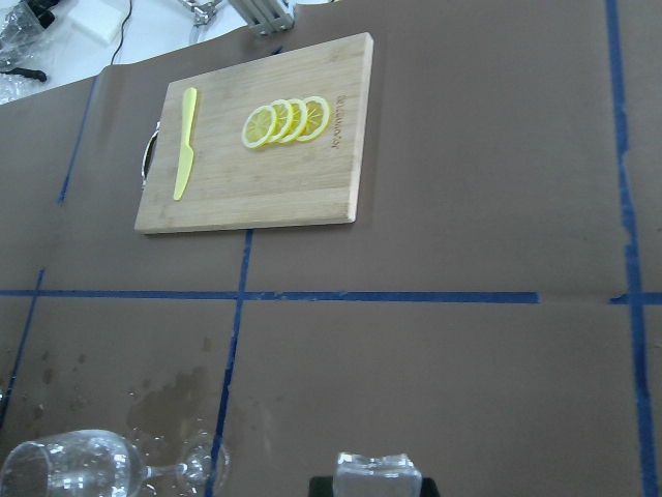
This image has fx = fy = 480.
Q1. Tell me the distance from the viewpoint to the point at (48, 76). Measure in inches. Leave out the unit.
A1. 46

Q2. How far into the scene is the point at (1, 305), counting from the camera? Measure in inches. Leave out the unit.
A2. 31

Q3. Checking: how far is the point at (378, 337) from my camera right now? Measure in inches. Leave out the unit.
A3. 19

Q4. Which is farther away in this picture, the point at (447, 324) or the point at (130, 427)?
A4. point at (130, 427)

Q5. Which one is deeper in the image, the point at (14, 457) or the point at (294, 283)?
A5. point at (294, 283)

